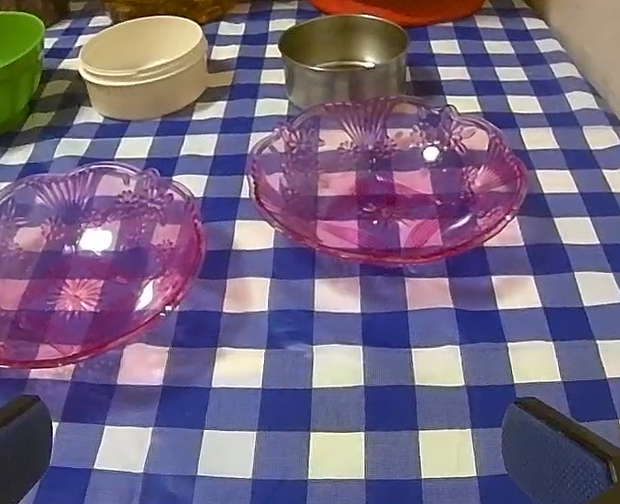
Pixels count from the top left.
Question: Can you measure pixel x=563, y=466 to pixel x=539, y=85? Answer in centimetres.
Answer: Roughly 56.1 cm in a straight line.

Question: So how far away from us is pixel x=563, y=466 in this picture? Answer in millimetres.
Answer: Roughly 104 mm from the viewpoint.

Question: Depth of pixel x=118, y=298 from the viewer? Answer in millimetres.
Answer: It's about 427 mm away.

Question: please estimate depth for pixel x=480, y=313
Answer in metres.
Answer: Depth: 0.404 m.

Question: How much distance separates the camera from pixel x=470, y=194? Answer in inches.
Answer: 18.7 in.

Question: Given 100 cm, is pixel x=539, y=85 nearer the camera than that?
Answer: Yes

